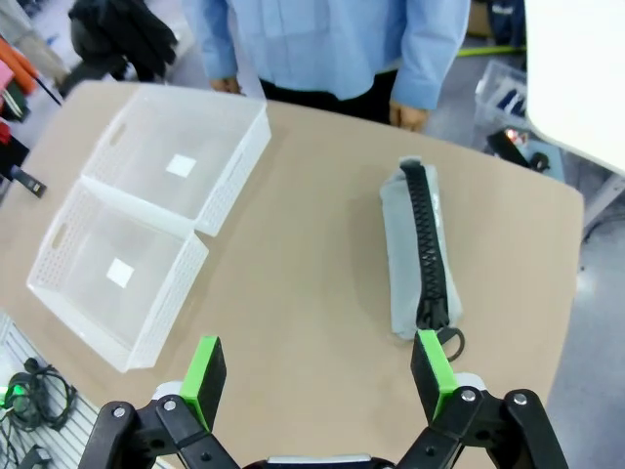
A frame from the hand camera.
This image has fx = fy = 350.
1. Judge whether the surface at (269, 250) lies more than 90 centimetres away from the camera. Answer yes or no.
No
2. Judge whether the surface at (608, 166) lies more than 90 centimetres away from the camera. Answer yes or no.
No
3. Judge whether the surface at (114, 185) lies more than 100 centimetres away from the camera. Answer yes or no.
No
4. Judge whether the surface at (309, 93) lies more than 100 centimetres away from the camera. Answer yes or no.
No
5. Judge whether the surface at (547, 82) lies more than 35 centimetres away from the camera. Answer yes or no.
Yes
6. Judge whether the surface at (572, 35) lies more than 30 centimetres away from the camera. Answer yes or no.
Yes
